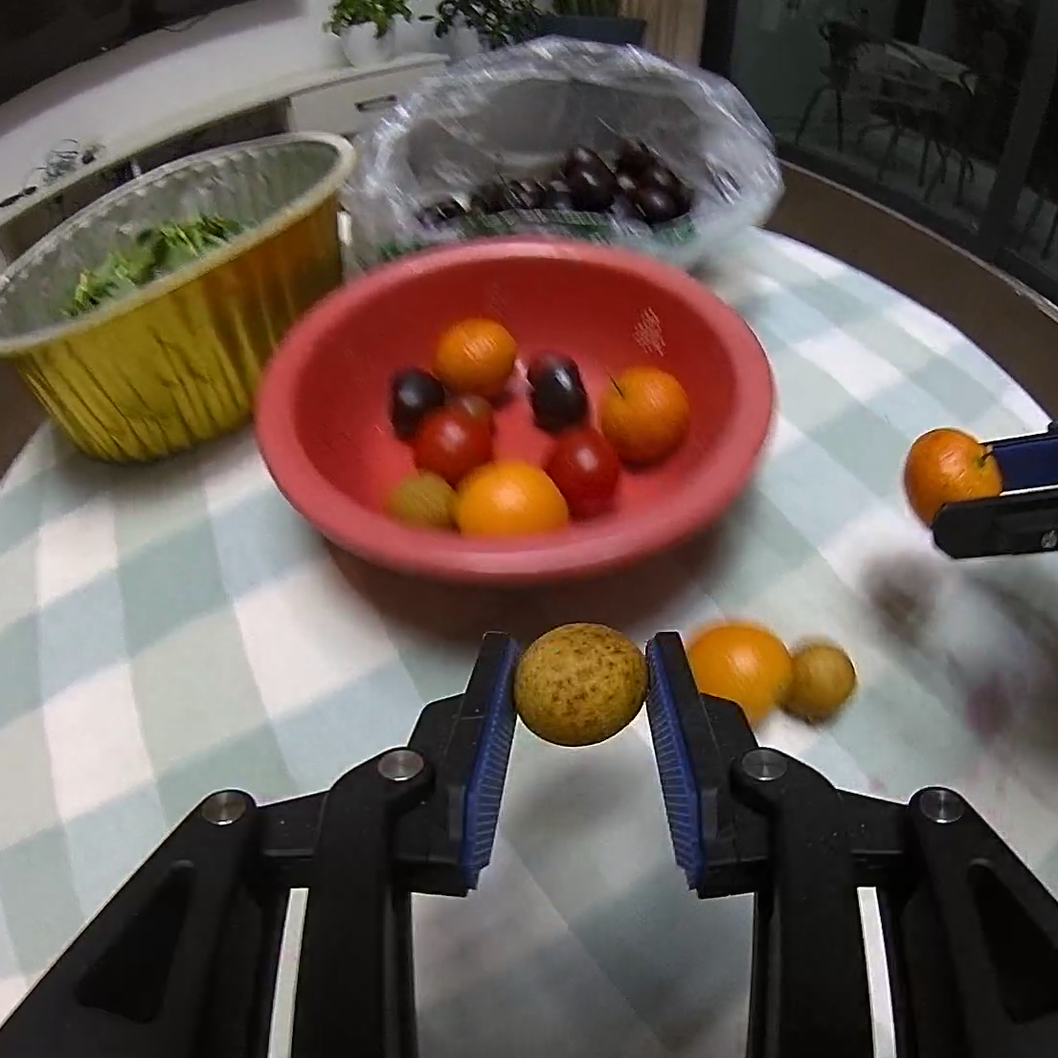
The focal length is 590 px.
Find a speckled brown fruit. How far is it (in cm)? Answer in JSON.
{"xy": [580, 685], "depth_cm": 10.6}
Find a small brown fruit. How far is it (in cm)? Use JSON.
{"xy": [821, 680], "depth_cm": 17.5}
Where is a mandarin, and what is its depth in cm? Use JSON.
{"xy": [951, 476], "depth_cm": 15.8}
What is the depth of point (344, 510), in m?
0.167
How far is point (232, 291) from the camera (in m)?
0.214
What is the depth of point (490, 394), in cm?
27.3
